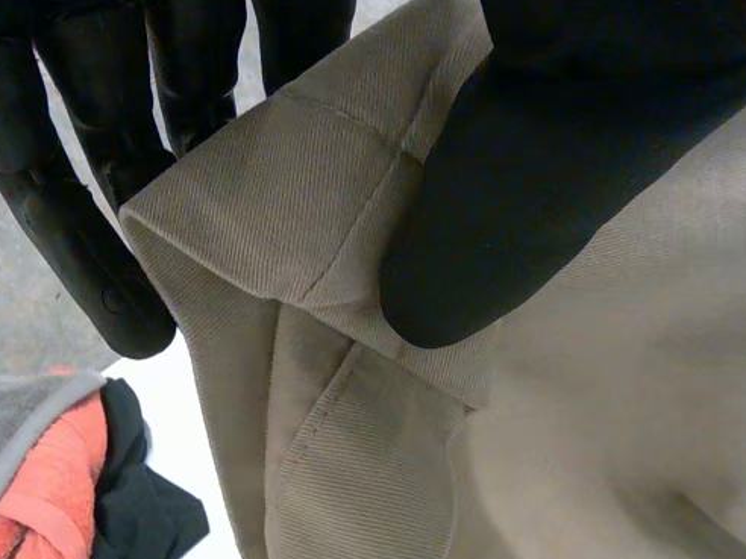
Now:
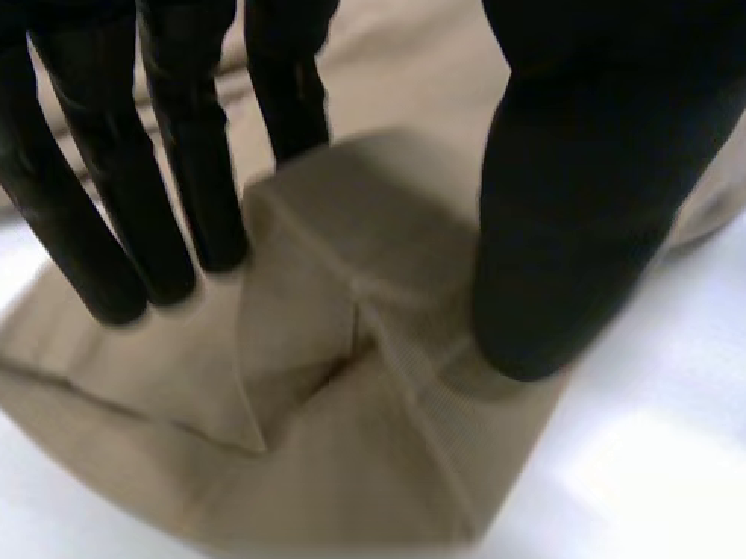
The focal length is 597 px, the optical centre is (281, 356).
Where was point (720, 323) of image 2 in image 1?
out of view
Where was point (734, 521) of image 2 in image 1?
out of view
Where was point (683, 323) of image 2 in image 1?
out of view
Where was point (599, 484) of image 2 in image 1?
out of view
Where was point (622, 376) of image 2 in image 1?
out of view
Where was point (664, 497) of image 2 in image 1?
out of view
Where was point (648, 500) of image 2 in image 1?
out of view
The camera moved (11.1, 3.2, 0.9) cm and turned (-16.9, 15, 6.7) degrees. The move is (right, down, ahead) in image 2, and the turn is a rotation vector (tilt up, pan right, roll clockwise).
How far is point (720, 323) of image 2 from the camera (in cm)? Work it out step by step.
Match in image 1: out of view, so can't triangulate
Estimated depth ≈ 18.4 cm
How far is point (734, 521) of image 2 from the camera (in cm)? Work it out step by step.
Match in image 1: out of view, so can't triangulate
Estimated depth ≈ 15.4 cm
